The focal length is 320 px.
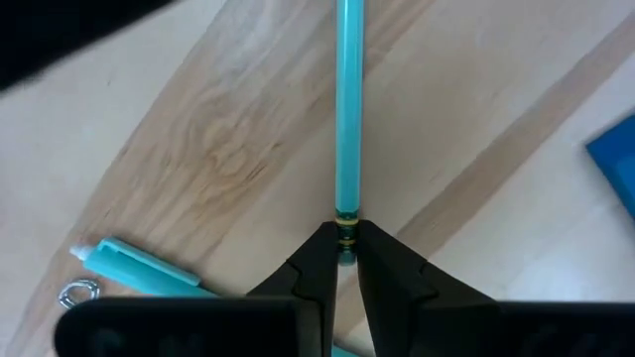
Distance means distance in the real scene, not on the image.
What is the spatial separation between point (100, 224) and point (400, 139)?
11.1 cm

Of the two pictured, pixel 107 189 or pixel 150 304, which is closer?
pixel 150 304

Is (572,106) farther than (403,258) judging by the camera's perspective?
Yes

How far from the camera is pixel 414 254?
0.260 ft

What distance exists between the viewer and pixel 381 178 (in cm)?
10.6

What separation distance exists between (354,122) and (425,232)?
0.045 m

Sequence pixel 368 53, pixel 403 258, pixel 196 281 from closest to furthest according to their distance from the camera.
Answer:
pixel 403 258 < pixel 368 53 < pixel 196 281

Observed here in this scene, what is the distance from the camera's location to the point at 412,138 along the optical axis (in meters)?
0.102

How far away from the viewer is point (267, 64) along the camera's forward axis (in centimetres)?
9.9

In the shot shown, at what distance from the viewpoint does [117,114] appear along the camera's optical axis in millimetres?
106

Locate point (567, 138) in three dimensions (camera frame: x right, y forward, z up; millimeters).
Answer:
(77, 99, 14)

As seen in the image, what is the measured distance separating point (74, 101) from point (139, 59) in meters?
0.028

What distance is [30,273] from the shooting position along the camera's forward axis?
0.409 feet

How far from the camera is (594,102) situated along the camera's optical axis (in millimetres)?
96

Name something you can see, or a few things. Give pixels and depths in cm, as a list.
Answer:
- light-blue pen [345, 109]: 9.8 cm

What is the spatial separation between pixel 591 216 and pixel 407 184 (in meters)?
0.062

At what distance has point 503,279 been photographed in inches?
4.42

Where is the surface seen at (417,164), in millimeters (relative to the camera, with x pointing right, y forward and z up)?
(32, 104, 6)
